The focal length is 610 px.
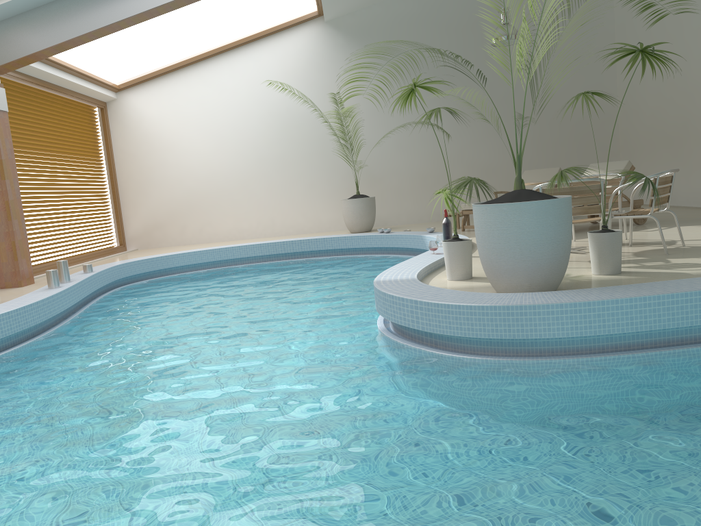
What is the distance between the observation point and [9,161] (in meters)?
7.59

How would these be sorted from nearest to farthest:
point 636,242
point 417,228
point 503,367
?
point 503,367 → point 636,242 → point 417,228

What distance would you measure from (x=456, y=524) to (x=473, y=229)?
808 cm

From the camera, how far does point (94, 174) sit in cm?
1193

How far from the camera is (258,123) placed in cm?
1224

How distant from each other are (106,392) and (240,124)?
30.4ft

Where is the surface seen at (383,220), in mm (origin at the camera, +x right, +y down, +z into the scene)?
(682, -879, 12466)

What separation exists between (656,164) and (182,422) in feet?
34.0

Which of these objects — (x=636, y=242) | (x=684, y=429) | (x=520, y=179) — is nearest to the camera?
(x=684, y=429)

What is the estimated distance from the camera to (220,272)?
30.7 ft

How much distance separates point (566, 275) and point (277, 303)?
287 cm

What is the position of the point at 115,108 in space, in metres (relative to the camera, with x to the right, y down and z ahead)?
(-4.73, -3.10, 12.21)

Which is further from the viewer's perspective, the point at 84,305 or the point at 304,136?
the point at 304,136

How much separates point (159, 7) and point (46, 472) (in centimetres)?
617

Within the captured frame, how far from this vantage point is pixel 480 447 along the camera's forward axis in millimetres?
2466

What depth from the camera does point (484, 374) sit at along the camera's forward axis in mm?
3374

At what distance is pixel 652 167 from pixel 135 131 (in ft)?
32.6

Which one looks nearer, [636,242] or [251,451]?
[251,451]

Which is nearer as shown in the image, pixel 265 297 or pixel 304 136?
pixel 265 297

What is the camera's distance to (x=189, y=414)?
319 cm

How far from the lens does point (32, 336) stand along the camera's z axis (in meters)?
5.67

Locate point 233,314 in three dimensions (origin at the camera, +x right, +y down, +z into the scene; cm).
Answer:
(-112, 50, 583)

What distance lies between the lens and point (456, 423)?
2729 mm
